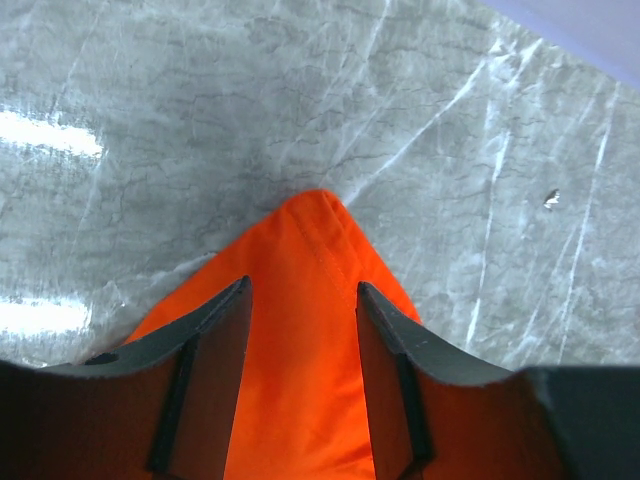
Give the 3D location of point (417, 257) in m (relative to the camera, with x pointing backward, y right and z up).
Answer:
(-0.234, 0.059, -0.009)

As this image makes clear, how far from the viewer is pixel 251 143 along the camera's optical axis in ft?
0.586

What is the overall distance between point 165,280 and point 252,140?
2.95 inches

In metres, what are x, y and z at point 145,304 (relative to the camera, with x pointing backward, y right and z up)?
(-0.177, -0.079, -0.028)

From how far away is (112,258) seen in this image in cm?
16.6

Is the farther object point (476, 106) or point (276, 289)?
point (476, 106)

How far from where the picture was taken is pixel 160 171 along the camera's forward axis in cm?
16.6

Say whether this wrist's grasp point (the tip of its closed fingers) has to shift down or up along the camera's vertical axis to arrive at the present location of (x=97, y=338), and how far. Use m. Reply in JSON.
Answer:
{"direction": "down", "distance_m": 0.025}

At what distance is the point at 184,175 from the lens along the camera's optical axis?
0.170 meters

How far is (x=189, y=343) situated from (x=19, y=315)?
0.387 feet

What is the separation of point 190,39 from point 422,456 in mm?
166

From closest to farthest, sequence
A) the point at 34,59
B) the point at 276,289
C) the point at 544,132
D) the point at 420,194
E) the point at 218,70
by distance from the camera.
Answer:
the point at 34,59 < the point at 218,70 < the point at 276,289 < the point at 420,194 < the point at 544,132

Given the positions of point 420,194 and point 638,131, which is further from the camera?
point 638,131

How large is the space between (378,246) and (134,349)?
0.158 m

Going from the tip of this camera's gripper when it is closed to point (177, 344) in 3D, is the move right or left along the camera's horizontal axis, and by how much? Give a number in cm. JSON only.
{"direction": "left", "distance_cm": 2.5}

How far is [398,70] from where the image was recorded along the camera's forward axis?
7.85 inches

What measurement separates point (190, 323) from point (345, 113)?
0.135 m

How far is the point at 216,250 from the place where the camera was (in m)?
0.184

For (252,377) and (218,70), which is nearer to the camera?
(218,70)

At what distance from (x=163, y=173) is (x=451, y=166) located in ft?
0.516

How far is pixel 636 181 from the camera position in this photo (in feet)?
1.006

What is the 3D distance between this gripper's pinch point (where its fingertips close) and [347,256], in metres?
0.065

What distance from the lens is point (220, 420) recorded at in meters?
0.105

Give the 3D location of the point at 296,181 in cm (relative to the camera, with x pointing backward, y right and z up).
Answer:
(-19.2, -1.1, 3.0)

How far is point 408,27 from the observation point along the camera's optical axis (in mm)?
196

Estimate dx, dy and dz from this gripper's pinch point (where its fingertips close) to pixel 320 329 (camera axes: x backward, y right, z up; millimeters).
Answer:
(-63, 7, -29)

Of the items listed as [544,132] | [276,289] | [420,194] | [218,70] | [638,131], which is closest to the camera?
[218,70]
